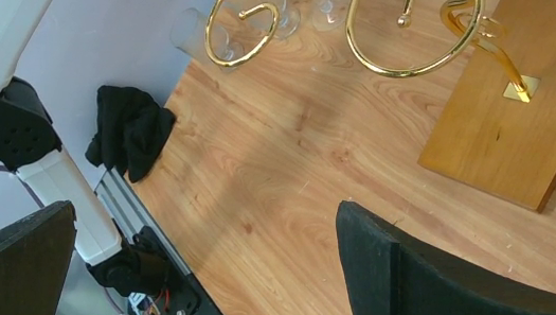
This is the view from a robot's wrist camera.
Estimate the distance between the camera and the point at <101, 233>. 22.8 in
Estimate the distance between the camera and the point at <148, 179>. 32.8 in
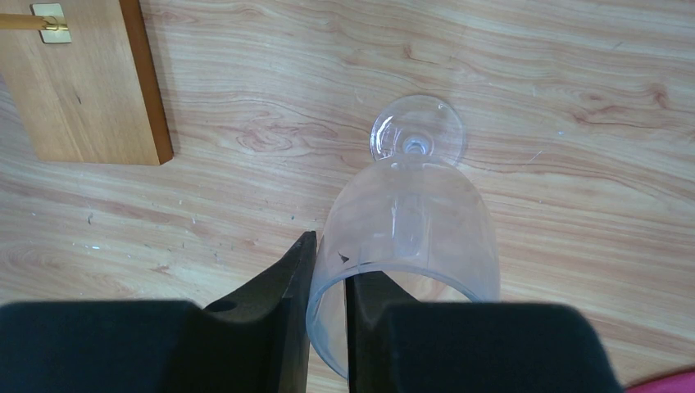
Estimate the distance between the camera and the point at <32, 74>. 10.6 in
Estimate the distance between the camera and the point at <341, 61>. 9.7 in
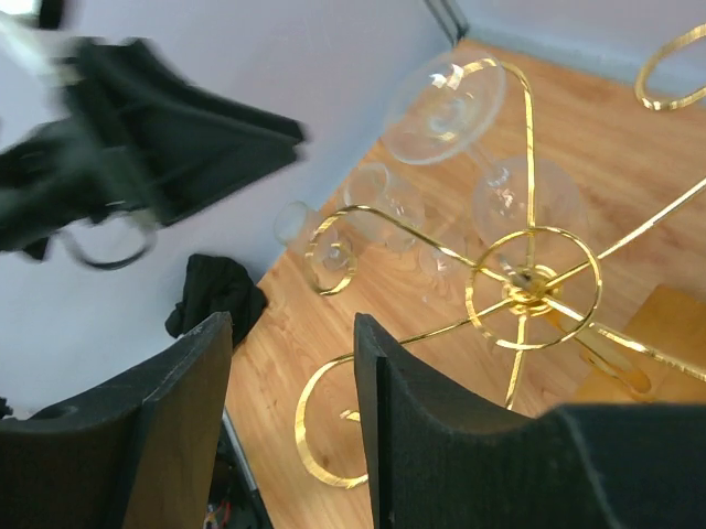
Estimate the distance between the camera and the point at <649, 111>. 21.8 in
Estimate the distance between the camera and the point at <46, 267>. 27.4 in
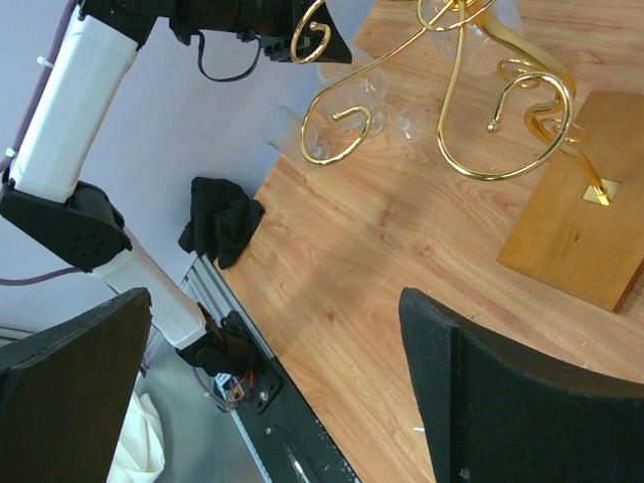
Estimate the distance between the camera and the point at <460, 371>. 3.9 in
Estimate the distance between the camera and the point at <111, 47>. 14.6 in
